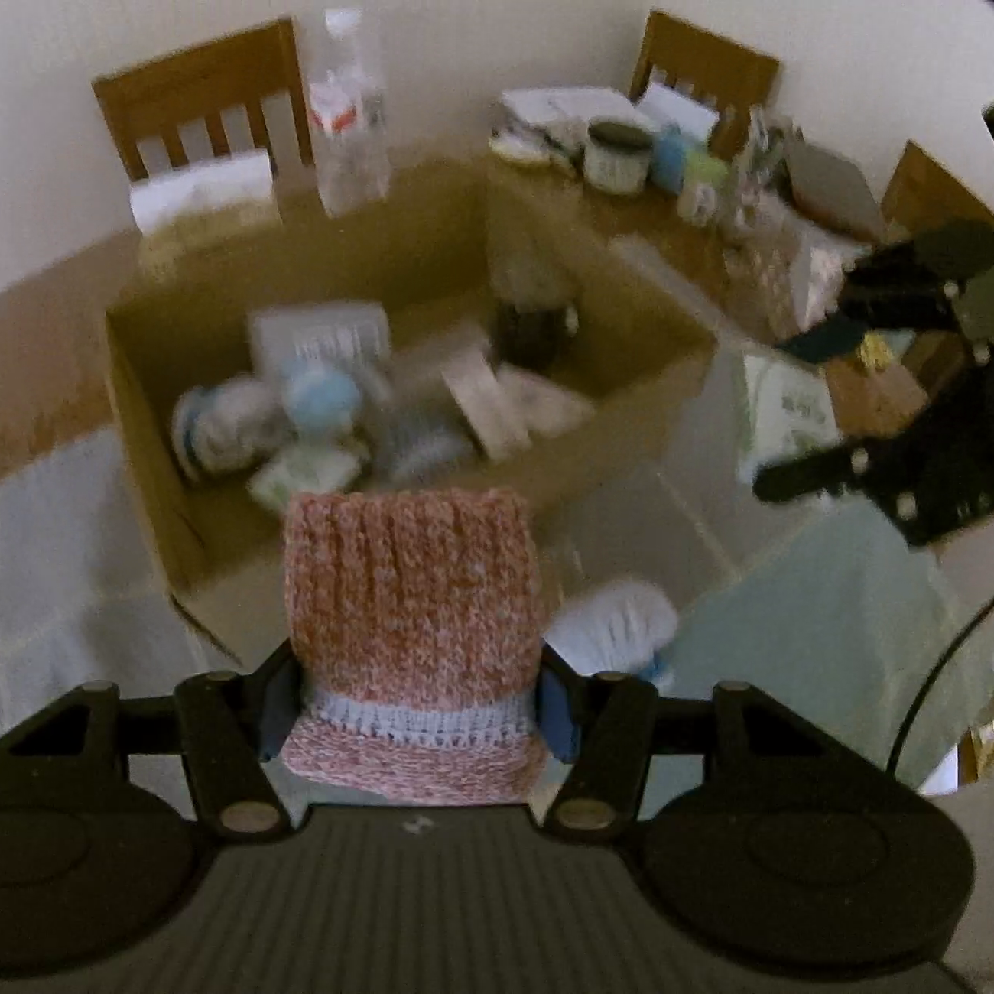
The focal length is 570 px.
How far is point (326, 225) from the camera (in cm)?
33.5
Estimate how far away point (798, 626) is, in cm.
28.3
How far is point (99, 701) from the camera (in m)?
0.084
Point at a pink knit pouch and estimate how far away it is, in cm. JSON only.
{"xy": [414, 595], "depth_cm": 11.6}
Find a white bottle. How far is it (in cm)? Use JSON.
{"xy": [345, 74], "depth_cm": 38.0}
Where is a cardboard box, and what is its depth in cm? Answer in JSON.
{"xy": [417, 253], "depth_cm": 38.9}
